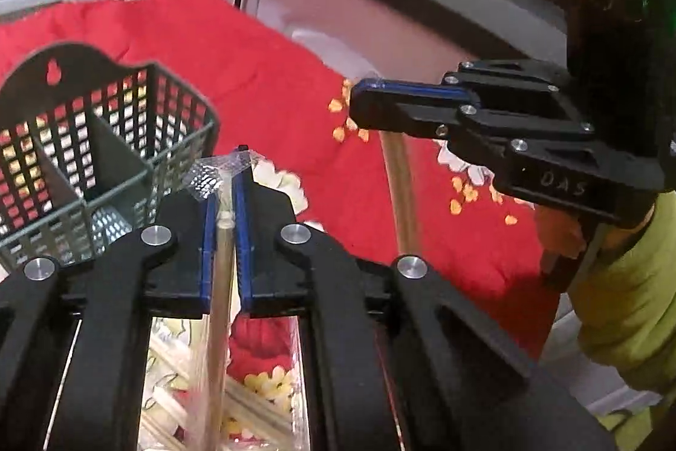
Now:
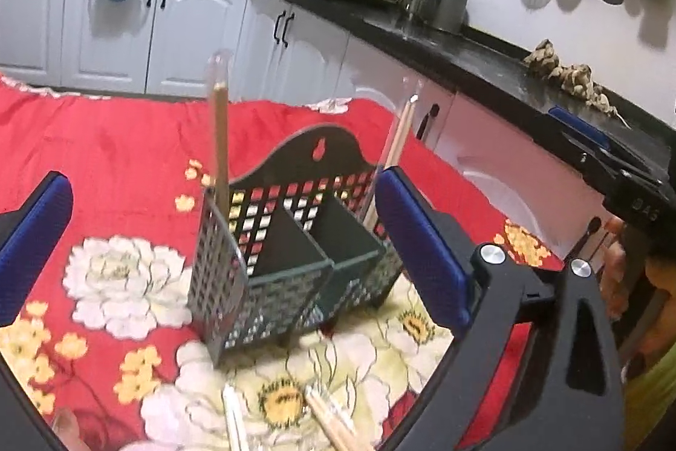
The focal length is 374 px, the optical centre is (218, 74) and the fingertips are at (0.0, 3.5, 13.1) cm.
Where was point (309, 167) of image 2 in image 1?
[50, 93]
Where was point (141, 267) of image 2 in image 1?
out of view
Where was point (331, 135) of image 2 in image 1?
[62, 54]
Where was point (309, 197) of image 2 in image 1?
[68, 122]
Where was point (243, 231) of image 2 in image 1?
[14, 174]
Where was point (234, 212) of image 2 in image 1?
out of view
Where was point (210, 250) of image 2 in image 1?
out of view
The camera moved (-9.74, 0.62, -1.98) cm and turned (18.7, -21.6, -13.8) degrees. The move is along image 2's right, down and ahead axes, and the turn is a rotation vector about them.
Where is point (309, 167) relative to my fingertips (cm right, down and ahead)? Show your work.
Same point in image 1: (50, 93)
Lens distortion: too large to triangulate
Depth ≈ 26.2 cm
Right of the camera ≈ 6.6 cm
Down from the camera ≈ 6.8 cm
Offset = (right, down, depth) - fingertips = (6.6, 6.8, 26.2) - (0.0, 3.5, 13.1) = (6.6, 3.3, 13.1) cm
Is that point where the fingertips would close? no
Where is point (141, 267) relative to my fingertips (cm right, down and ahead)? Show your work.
Same point in image 1: out of view, so can't triangulate
Depth ≈ 28.7 cm
Right of the camera ≈ -6.6 cm
Down from the camera ≈ 16.6 cm
Offset = (right, down, depth) - fingertips = (-6.6, 16.6, 28.7) - (0.0, 3.5, 13.1) = (-6.6, 13.1, 15.6) cm
Is that point where the fingertips would close? no
